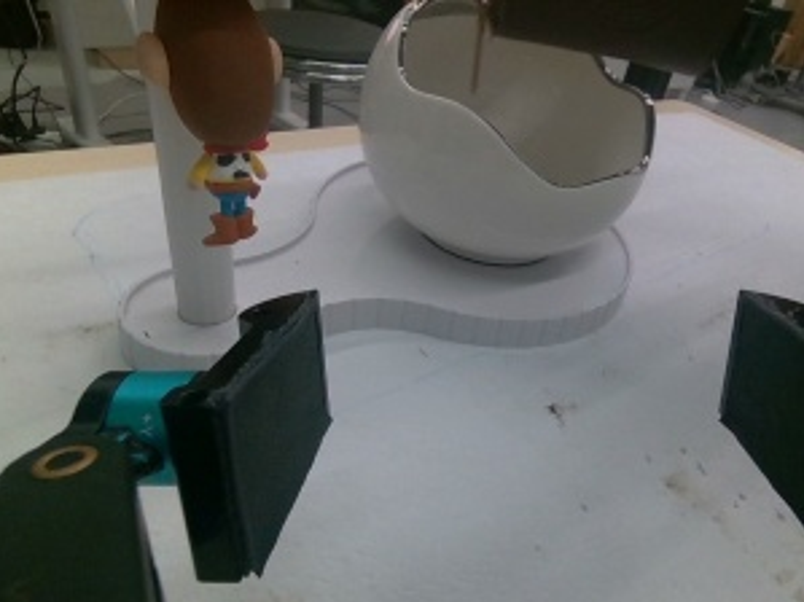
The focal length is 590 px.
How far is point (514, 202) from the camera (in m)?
0.24
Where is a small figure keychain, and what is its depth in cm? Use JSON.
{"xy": [229, 167], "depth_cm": 14.8}
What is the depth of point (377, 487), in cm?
18.6
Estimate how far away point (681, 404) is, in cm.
25.2
